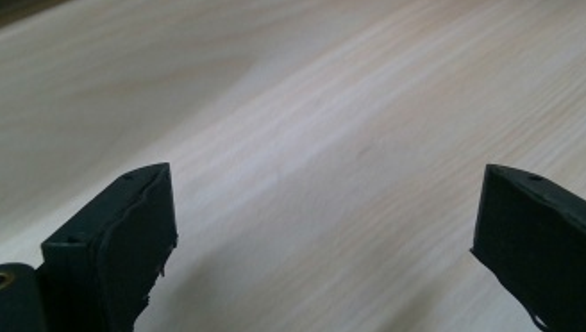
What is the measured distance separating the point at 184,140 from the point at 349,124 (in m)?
0.06

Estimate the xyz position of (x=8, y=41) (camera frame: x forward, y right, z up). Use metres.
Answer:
(0.151, -0.113, 0.049)

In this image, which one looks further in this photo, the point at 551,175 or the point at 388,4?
the point at 388,4

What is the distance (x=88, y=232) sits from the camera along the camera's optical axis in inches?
2.53

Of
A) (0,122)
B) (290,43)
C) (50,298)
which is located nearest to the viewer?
(50,298)

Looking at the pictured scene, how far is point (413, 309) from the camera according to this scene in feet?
0.36

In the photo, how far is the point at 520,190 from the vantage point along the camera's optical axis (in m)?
0.08

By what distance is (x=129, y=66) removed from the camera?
0.15m

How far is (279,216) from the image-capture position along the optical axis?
0.12 metres

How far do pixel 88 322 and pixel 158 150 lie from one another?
74 mm

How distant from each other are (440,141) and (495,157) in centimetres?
2.0

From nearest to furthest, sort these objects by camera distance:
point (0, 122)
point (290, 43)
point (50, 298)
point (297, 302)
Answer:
point (50, 298), point (297, 302), point (0, 122), point (290, 43)

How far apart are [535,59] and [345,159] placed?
4.02 inches

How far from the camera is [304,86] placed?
150 millimetres

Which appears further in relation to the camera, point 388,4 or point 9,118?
point 388,4

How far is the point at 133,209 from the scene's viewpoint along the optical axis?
75 millimetres

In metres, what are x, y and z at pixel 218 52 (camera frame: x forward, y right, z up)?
(0.156, -0.030, 0.046)

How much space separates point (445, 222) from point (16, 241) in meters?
0.13

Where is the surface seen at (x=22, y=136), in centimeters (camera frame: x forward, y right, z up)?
(12.9, -9.2, 1.0)

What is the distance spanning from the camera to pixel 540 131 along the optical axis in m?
0.15

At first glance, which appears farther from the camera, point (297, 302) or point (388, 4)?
point (388, 4)

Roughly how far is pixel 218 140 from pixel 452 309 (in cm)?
9.0

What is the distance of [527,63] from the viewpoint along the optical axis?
0.17 m
